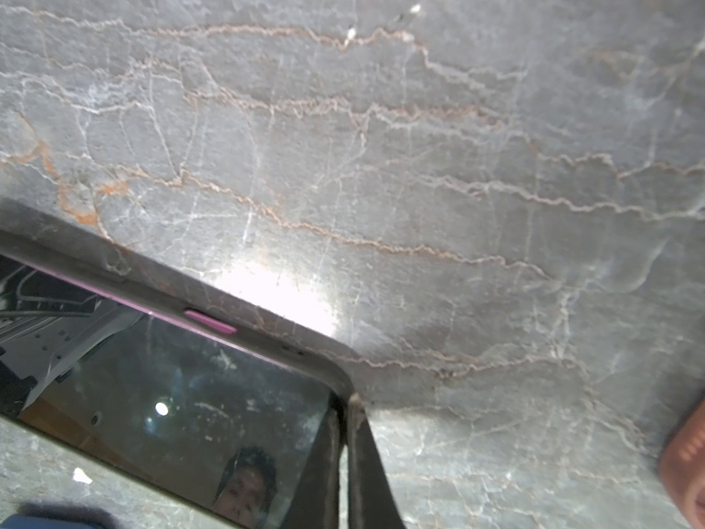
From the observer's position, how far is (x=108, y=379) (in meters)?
0.115

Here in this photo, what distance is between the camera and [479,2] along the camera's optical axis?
0.068 meters

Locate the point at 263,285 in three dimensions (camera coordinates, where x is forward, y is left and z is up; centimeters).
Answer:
(9.9, 2.8, -0.6)

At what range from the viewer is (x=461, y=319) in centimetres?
9.1

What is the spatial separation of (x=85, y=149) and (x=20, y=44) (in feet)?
0.108

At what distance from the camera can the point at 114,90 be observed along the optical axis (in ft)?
0.289

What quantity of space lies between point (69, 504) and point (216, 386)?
0.417 feet

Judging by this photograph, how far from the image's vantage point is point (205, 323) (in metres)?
0.104

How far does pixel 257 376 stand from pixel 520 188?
0.304ft

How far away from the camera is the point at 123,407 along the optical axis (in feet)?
0.386

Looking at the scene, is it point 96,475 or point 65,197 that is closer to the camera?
point 65,197

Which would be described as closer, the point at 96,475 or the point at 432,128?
the point at 432,128

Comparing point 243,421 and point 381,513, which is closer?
point 381,513

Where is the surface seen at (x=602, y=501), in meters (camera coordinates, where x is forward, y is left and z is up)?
(0.101, -0.075, -0.067)

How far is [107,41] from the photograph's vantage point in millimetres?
84

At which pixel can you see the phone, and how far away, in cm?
(150,404), 11.5 cm

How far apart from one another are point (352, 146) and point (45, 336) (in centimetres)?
12.9

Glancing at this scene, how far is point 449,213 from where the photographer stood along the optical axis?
0.083 metres
